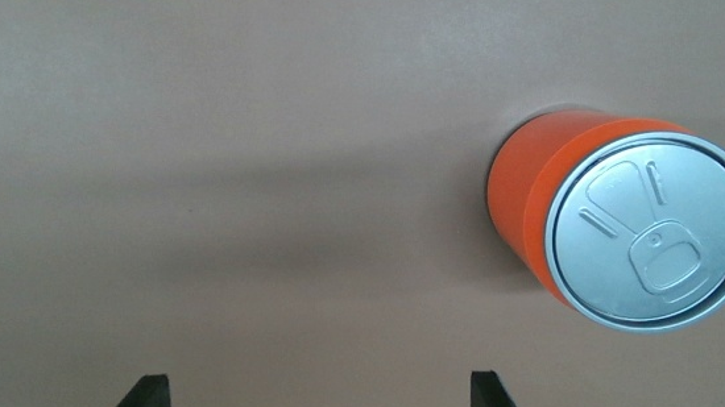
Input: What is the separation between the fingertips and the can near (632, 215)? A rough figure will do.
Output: 0.33m.
